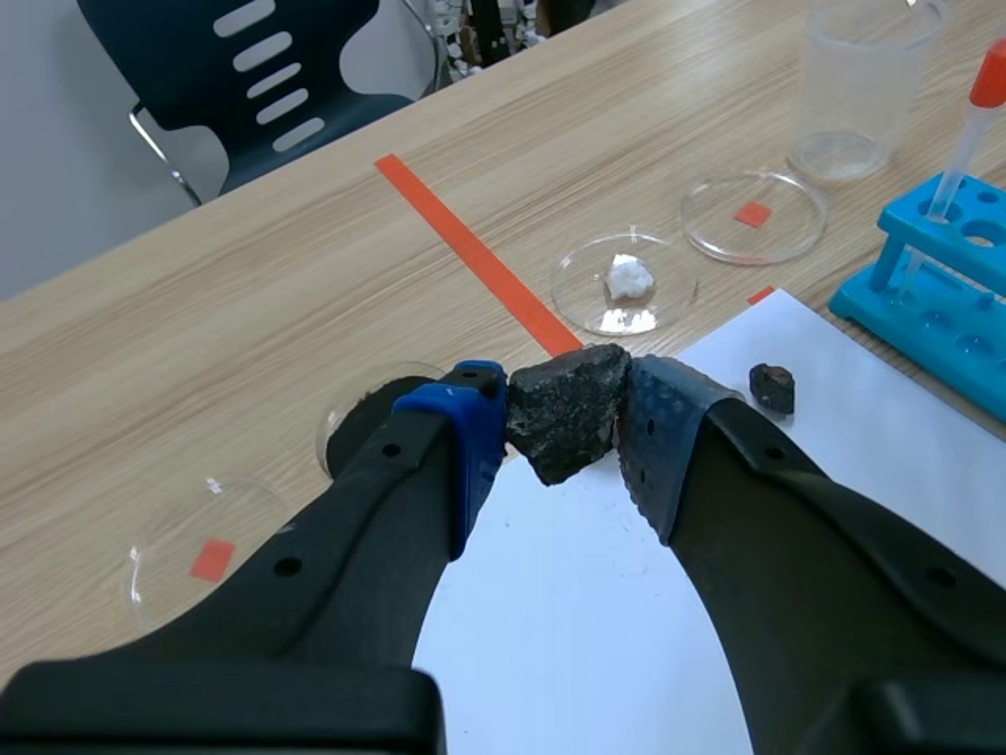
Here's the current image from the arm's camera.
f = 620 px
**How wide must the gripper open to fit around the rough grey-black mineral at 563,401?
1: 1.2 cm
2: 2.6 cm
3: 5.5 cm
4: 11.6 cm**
2

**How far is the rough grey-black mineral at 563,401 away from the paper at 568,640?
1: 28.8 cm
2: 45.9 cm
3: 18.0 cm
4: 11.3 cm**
3

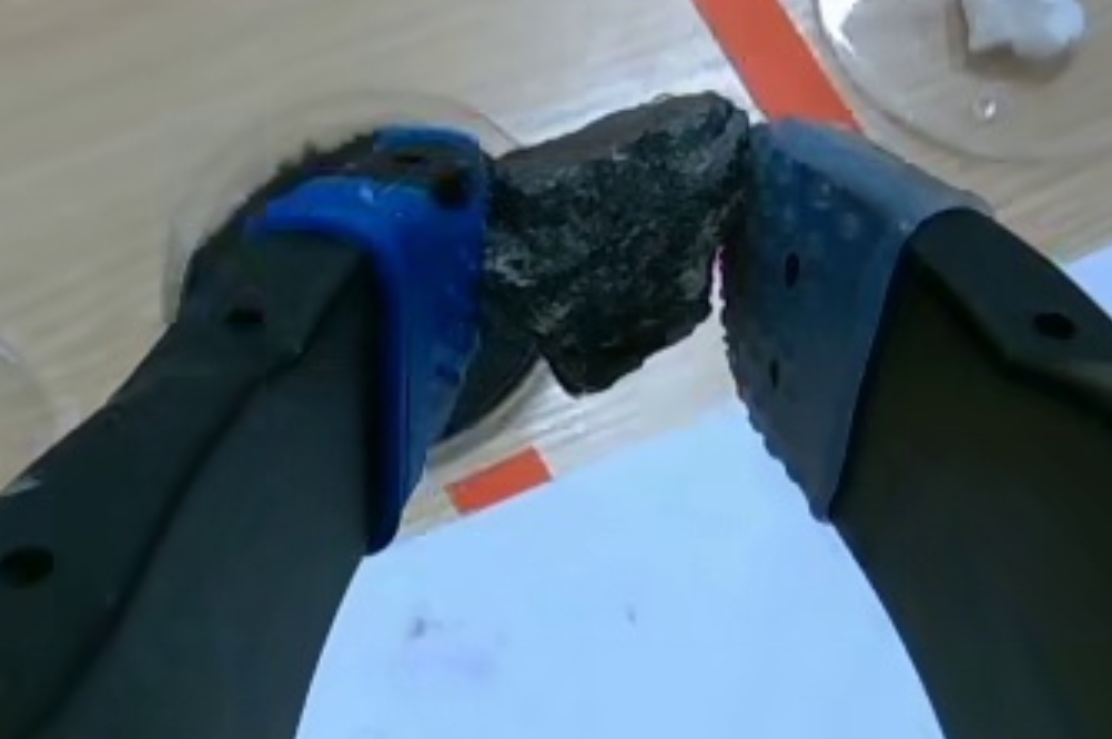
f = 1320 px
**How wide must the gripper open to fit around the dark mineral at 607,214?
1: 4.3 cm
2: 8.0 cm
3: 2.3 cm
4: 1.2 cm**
3

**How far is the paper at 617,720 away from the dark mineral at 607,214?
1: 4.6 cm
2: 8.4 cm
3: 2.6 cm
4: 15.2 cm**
4

